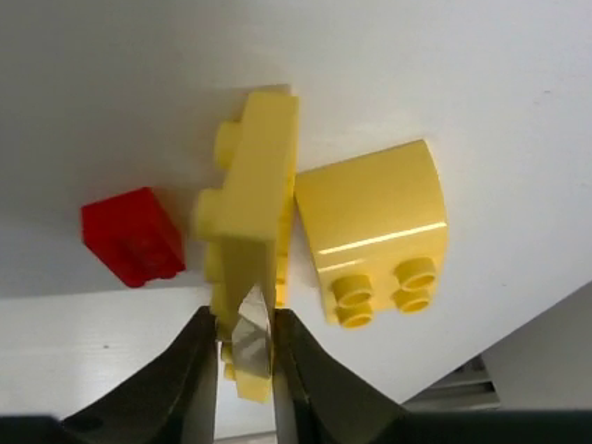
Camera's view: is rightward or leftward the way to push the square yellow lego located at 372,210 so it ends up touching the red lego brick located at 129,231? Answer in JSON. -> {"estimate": "leftward"}
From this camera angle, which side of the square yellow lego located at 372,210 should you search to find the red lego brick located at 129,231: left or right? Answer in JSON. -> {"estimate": "left"}
